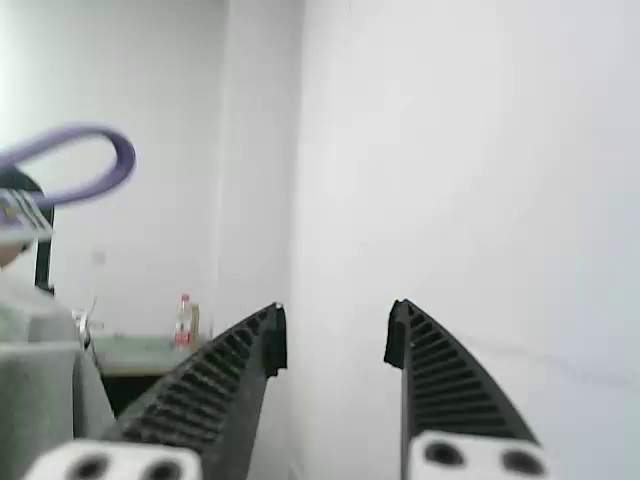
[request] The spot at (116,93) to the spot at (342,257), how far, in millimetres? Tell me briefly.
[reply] Looks like 1290 mm.
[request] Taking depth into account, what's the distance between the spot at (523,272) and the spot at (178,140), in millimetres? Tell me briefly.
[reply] Around 1597 mm, point to point.
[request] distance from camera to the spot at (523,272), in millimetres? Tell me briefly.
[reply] Looks like 664 mm.
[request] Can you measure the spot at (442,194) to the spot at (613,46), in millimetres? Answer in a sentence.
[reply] The distance is about 359 mm.
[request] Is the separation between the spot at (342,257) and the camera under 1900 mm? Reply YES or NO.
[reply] YES
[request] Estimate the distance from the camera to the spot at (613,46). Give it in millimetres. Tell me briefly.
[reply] Estimated at 539 mm.
